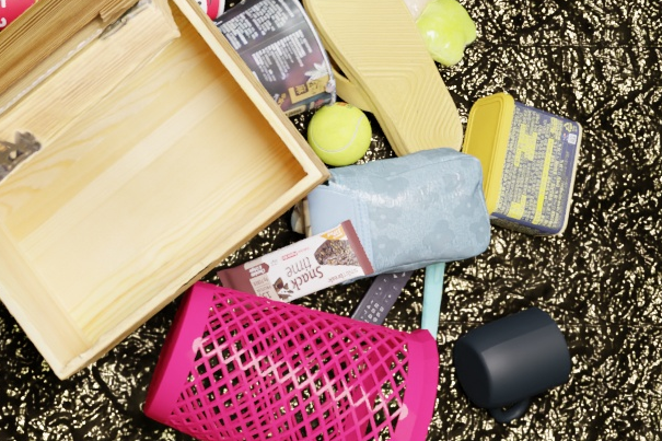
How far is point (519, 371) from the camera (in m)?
1.014
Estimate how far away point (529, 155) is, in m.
1.053
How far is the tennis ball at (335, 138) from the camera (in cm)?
102.4
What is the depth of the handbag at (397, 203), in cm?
100.6
